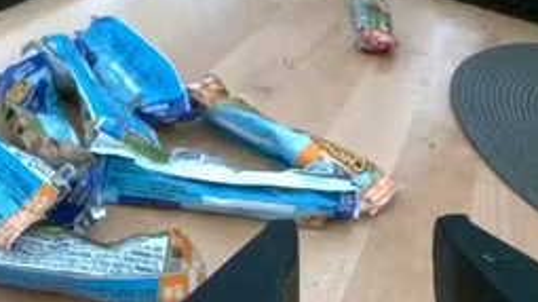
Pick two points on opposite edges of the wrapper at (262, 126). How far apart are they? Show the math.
Real size ≈ 13.0 cm
Edge pixels: (189, 85), (389, 199)
Size in the image = √((389 - 189)² + (199 - 85)²) = 230 px
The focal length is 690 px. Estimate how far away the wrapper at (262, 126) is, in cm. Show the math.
Depth = focal length · real size / size in the image = 690 · 13.0 / 230 = 39.0 cm
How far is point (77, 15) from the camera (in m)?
0.500
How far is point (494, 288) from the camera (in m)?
0.081
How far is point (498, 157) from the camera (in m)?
0.428
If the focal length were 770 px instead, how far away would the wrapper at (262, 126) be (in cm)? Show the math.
Depth = focal length · real size / size in the image = 770 · 13.0 / 230 = 43.5 cm
